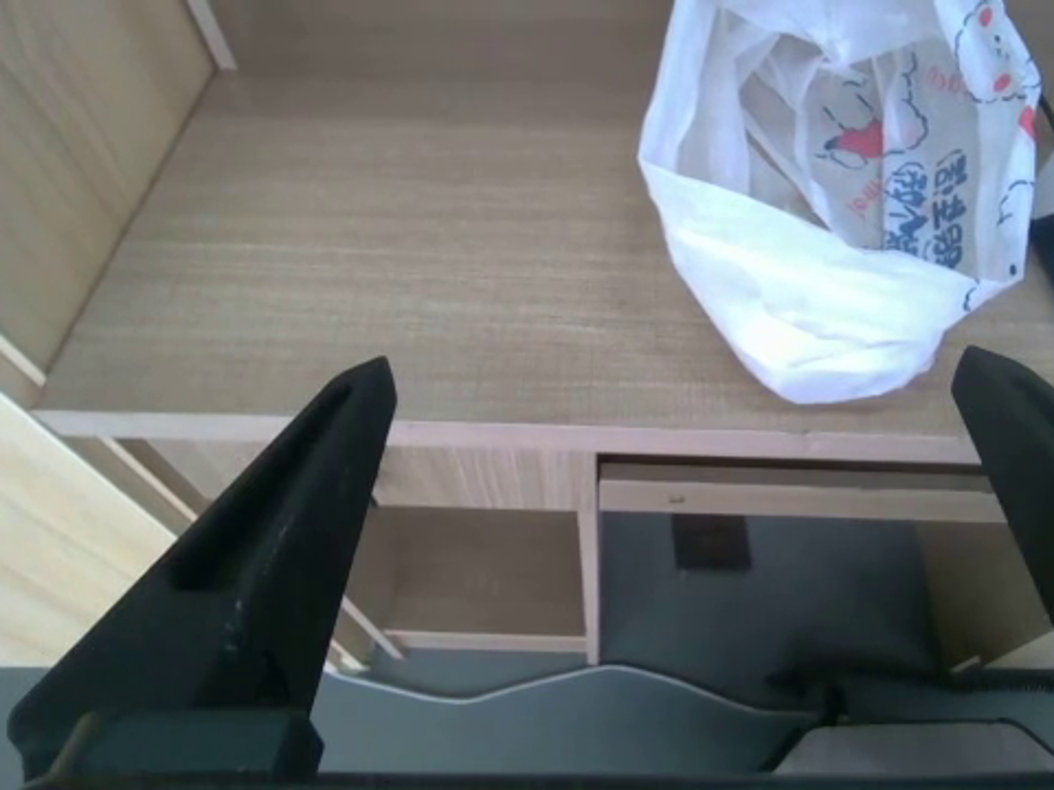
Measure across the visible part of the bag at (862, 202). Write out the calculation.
True size ≈ 21.3 cm
Opposite edges: (653, 202), (1033, 202)
Size in the image = 1033 - 653 = 380 px
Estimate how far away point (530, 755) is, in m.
0.951
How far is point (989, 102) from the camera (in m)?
0.455
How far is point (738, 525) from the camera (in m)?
1.129
